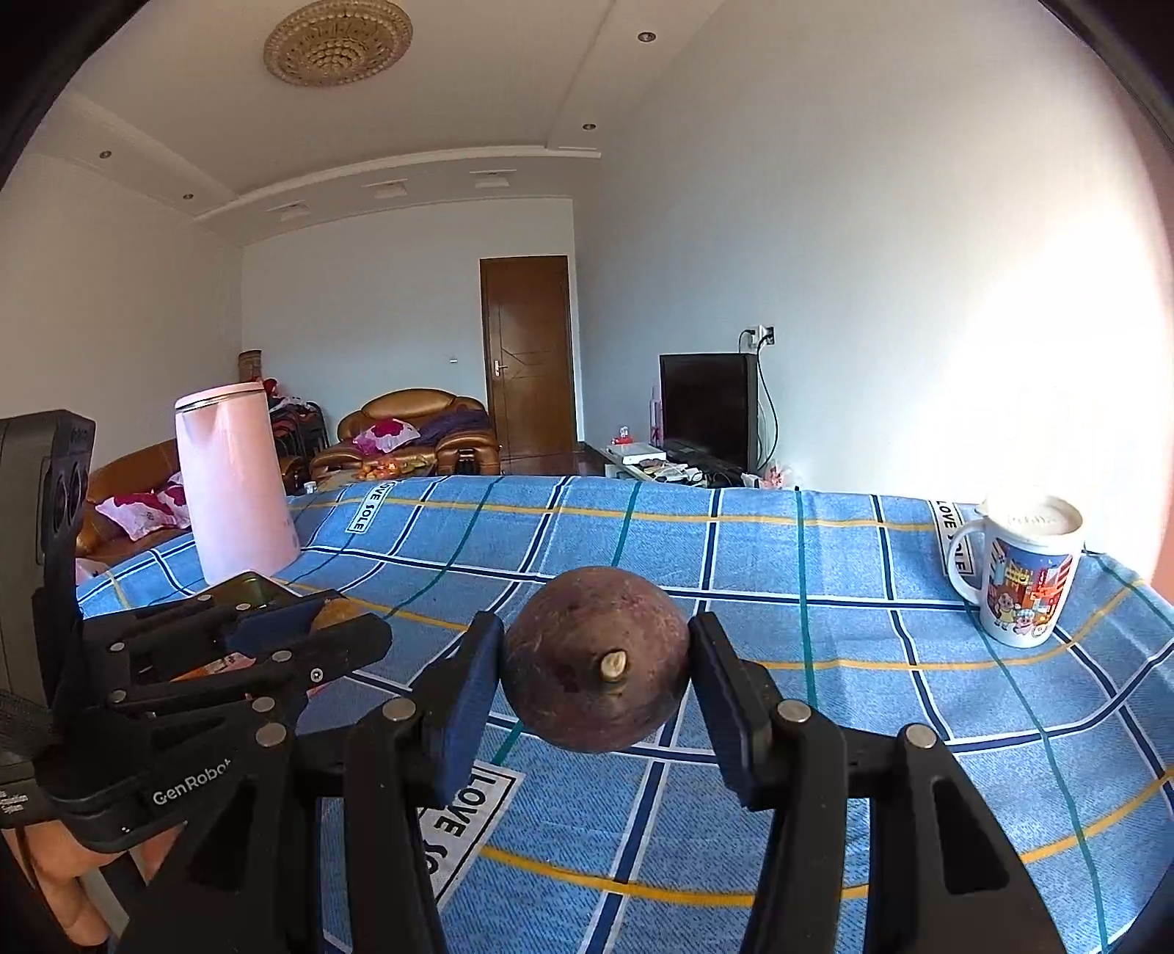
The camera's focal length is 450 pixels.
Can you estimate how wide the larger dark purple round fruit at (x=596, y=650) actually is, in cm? 4.5 centimeters
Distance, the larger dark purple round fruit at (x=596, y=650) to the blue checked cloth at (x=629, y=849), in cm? 12.2 centimeters
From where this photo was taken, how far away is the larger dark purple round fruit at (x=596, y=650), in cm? 9.5 centimeters
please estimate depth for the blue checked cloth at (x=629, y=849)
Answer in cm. 14.6 centimeters
